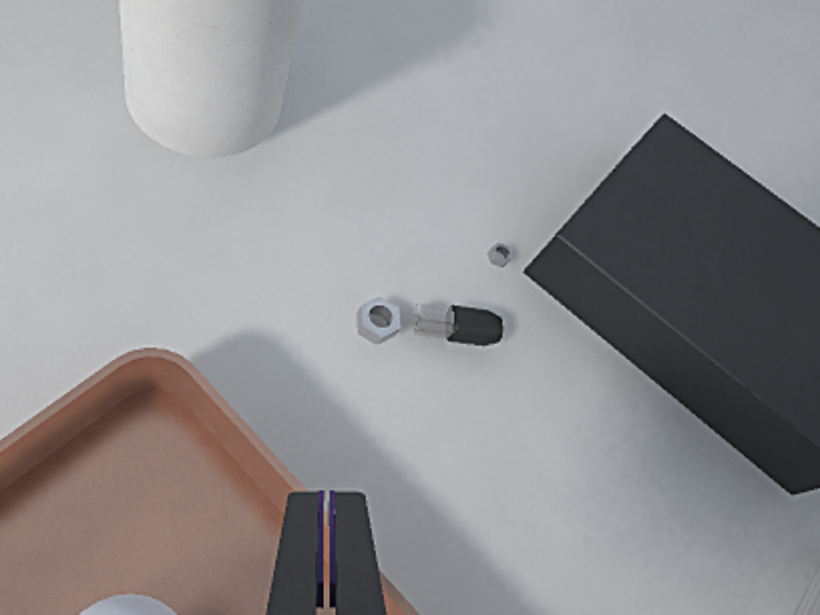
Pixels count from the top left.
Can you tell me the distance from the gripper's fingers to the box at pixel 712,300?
~24.2 cm
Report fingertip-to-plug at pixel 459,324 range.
~17.8 cm
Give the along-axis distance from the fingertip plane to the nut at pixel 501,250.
~21.0 cm
